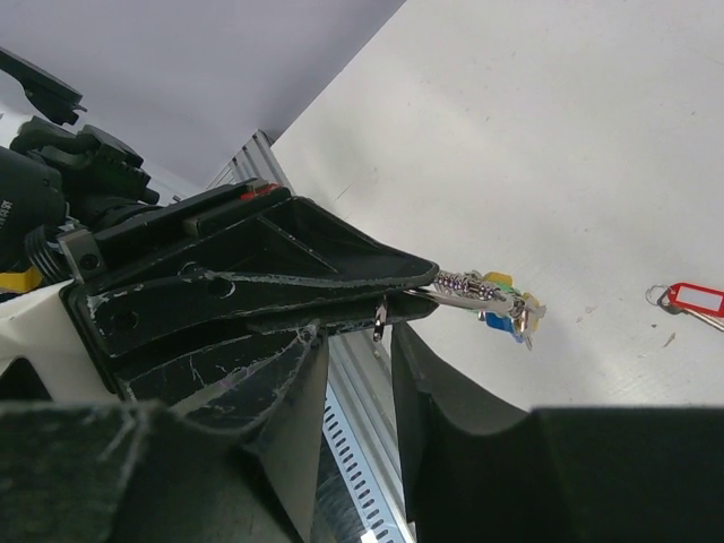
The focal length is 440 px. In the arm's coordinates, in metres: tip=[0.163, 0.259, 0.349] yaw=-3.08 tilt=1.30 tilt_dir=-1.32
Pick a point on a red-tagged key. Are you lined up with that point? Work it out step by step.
Red-tagged key: pixel (705, 300)
Where the gripper would land, going straight down: (558, 398)
Offset right in the picture ~ 0.129 m
Offset up in the picture ~ 0.074 m
Picture right, in the arm's axes = (cos(yaw), sin(yaw)) = (cos(-3.08), sin(-3.08)) = (-0.998, -0.062)
Picture up, in the arm's axes = (-sin(yaw), cos(yaw)) = (0.062, -0.998)
Move = offset right * picture right + offset up * picture up = 0.129 * (-0.998, -0.062) + 0.074 * (0.062, -0.998) = (-0.124, -0.082) m
Target = tip + move = (0.163, 0.259) + (-0.124, -0.082) = (0.039, 0.177) m
Distance to move = sqrt((-0.124)**2 + (-0.082)**2) = 0.149 m
Lined up (within 0.02 m)? 0.149 >= 0.02, so no
